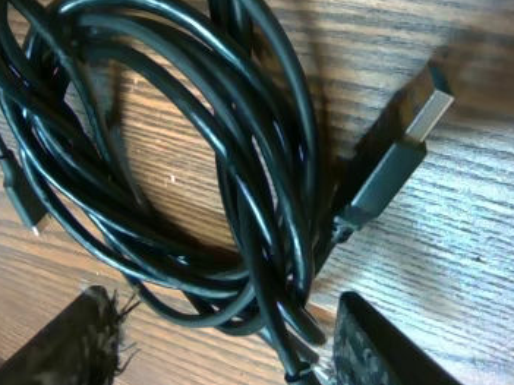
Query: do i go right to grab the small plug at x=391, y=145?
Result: yes
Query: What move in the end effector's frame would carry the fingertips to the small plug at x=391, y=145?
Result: 3.3 cm right; 3.0 cm up; 1.7 cm forward
